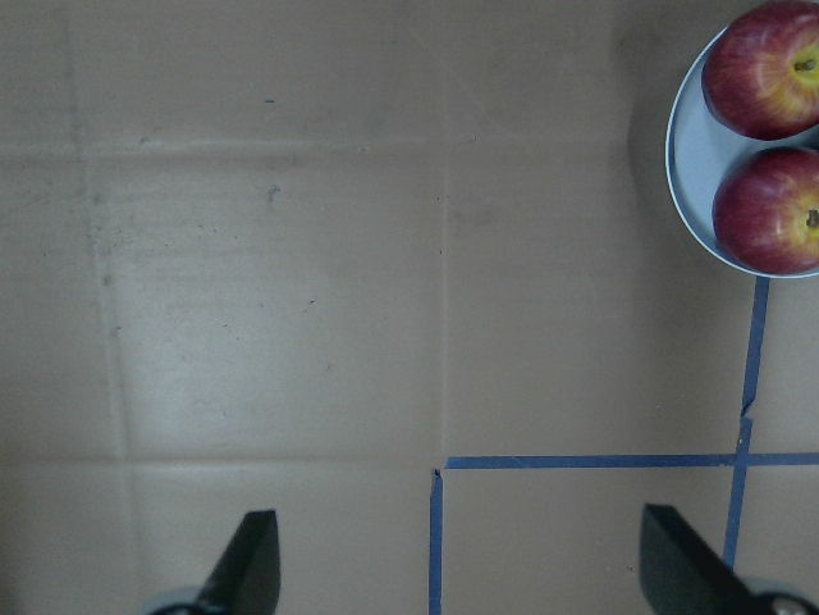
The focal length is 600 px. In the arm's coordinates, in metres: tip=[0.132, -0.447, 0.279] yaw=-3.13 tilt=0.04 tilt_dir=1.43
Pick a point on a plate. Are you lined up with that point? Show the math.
Plate: pixel (704, 147)
Going straight down, the gripper lands at: (431, 330)
Gap right in the image ≈ 0.187 m
Gap up in the image ≈ 0.125 m
Image right, in the arm's axes = (cos(yaw), sin(yaw)) = (cos(-3.13), sin(-3.13)) = (-1.000, -0.012)
Image up, in the arm's axes = (-sin(yaw), cos(yaw)) = (0.012, -1.000)
Move = gap right × image right + gap up × image up = 0.187 × (-1.000, -0.012) + 0.125 × (0.012, -1.000) = (-0.185, -0.127) m
Target = tip + move = (0.132, -0.447) + (-0.185, -0.127) = (-0.053, -0.574) m
Length of the move = √((-0.185)² + (-0.127)²) = 0.224 m
Lined up (within 0.02 m)? 0.224 ≥ 0.02, so no
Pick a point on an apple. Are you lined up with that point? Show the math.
Apple: pixel (765, 199)
Going straight down, the gripper lands at: (431, 330)
Gap right in the image ≈ 0.202 m
Gap up in the image ≈ 0.089 m
Image right, in the arm's axes = (cos(yaw), sin(yaw)) = (cos(-3.13), sin(-3.13)) = (-1.000, -0.012)
Image up, in the arm's axes = (-sin(yaw), cos(yaw)) = (0.012, -1.000)
Move = gap right × image right + gap up × image up = 0.202 × (-1.000, -0.012) + 0.089 × (0.012, -1.000) = (-0.201, -0.091) m
Target = tip + move = (0.132, -0.447) + (-0.201, -0.091) = (-0.069, -0.538) m
Length of the move = √((-0.201)² + (-0.091)²) = 0.221 m
Lined up (within 0.02 m)? 0.221 ≥ 0.02, so no
